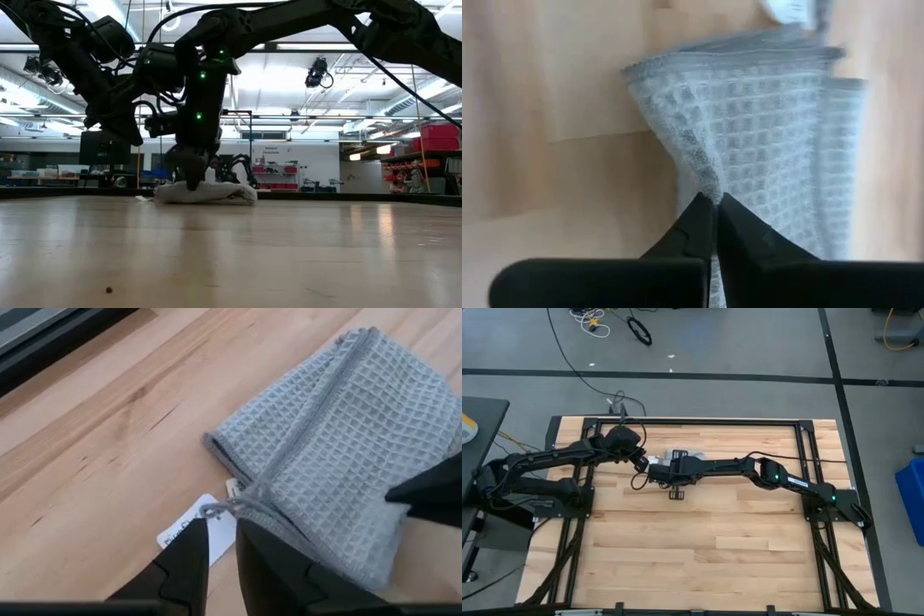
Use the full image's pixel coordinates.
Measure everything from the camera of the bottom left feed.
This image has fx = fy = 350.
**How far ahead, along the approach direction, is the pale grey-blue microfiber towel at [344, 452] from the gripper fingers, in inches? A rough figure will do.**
roughly 5 inches

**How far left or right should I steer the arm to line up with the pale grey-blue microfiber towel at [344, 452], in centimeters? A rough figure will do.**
9 centimeters to the right

